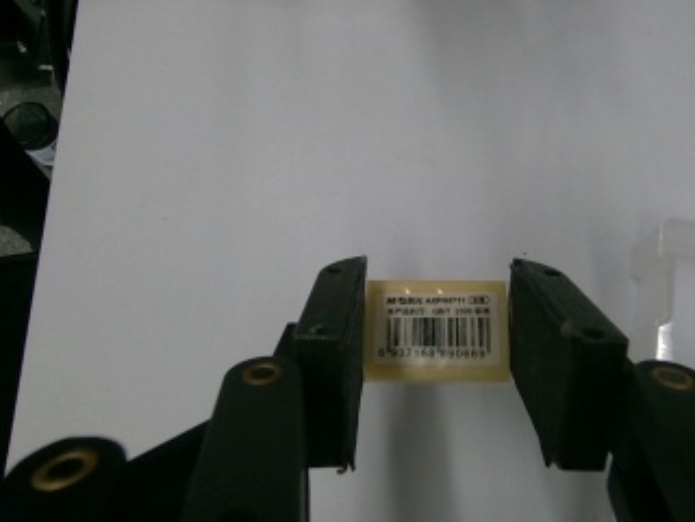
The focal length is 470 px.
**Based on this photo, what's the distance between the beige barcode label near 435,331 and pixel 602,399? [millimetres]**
31

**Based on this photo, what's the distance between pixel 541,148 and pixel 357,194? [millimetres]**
66

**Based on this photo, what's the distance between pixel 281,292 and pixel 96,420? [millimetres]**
66

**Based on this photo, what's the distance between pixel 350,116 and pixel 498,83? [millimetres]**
56

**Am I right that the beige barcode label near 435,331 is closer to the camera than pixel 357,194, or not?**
Yes.

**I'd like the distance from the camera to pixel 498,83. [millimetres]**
169

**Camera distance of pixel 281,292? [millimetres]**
153

